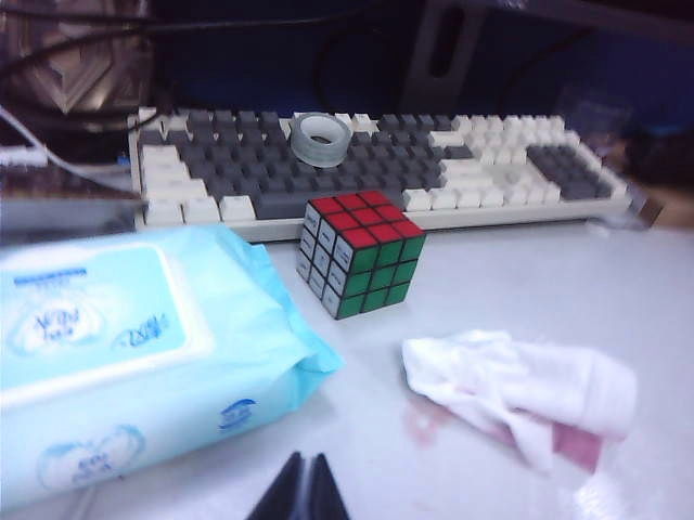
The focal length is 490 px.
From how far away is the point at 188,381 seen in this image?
0.641ft

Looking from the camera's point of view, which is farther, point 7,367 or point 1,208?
point 1,208

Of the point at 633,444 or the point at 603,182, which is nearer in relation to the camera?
the point at 633,444

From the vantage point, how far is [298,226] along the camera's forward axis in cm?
35.9

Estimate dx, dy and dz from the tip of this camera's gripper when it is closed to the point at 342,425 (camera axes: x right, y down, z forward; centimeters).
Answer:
(0.2, 4.6, 15.9)

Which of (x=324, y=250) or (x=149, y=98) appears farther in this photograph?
(x=149, y=98)

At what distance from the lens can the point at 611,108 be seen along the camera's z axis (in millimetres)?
530

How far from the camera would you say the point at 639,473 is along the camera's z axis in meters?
0.263

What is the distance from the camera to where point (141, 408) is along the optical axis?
184 millimetres

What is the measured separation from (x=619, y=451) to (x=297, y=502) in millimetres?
256

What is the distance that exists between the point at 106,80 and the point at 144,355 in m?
0.294

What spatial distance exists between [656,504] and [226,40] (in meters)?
0.509

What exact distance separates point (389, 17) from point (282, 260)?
1.003ft

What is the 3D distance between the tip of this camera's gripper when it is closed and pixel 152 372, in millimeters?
121

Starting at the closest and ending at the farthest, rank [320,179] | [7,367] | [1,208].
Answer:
[7,367], [1,208], [320,179]

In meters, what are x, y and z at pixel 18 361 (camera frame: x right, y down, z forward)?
(-0.125, 0.037, 0.183)

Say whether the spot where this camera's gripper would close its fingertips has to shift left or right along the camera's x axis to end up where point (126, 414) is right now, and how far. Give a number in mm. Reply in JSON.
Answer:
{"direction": "left", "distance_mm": 75}

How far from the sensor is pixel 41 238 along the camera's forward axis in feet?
0.935

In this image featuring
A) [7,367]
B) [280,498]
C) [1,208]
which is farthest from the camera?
[1,208]

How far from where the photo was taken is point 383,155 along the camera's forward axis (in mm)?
420

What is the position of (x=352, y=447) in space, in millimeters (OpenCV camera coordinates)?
(-2, 93, 244)

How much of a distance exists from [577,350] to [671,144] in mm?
349

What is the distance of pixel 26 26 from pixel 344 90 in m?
0.303

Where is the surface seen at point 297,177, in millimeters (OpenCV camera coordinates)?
(-46, -65, 382)

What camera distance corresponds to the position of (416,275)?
0.365m

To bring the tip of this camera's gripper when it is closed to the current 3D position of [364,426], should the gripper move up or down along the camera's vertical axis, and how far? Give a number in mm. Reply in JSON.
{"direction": "down", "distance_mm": 48}

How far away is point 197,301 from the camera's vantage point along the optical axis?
22.6 cm
